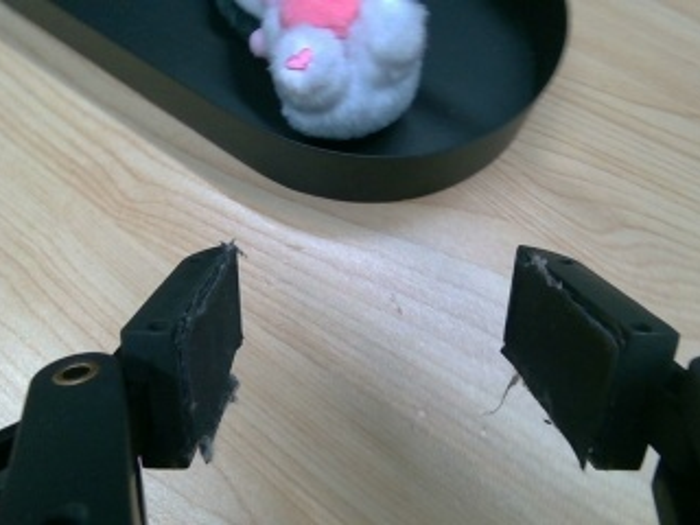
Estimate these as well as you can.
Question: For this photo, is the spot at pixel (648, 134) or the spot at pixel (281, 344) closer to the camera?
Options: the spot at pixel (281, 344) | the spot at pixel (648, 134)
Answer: the spot at pixel (281, 344)

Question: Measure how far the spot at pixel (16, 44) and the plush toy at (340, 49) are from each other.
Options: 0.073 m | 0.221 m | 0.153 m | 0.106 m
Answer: 0.153 m

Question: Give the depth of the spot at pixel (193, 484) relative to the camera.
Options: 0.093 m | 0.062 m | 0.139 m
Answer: 0.139 m

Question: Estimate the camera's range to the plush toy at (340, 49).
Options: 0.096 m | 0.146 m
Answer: 0.146 m

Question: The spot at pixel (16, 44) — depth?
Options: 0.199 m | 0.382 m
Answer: 0.199 m

